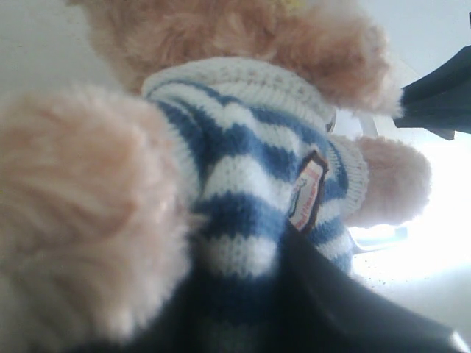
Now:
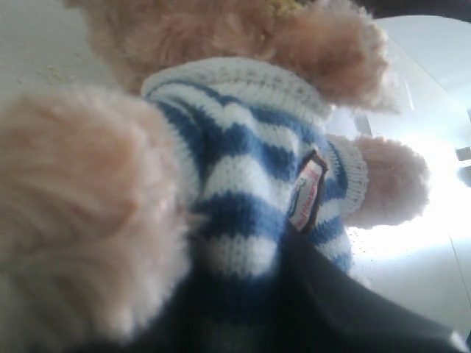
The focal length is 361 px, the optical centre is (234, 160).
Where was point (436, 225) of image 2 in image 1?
[457, 250]
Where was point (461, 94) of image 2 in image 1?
out of view
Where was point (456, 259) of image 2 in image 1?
out of view
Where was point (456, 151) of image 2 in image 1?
out of view
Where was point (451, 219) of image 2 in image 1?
out of view
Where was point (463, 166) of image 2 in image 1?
out of view
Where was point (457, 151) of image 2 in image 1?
out of view
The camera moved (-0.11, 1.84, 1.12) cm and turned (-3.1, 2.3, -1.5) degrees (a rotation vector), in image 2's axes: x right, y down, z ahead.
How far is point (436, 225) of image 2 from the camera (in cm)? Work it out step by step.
Same point in image 1: (457, 250)
Lens distortion: small
Corrected for the turn = (457, 250) rotated by (3.1, -2.3, 1.5) degrees = (433, 233)
Disparity in y = 233 − 225 = 8 px, too small to triangulate
Depth ≈ 72.1 cm
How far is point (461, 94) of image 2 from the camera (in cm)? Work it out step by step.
Same point in image 1: out of view, so can't triangulate
Depth ≈ 147.5 cm
